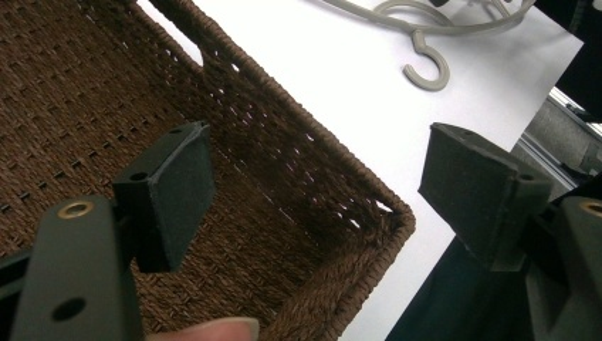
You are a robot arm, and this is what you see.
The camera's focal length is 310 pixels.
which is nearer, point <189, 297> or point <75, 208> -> Point <75, 208>.
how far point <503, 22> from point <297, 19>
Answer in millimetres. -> 317 millimetres.
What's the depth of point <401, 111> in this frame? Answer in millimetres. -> 332 millimetres.
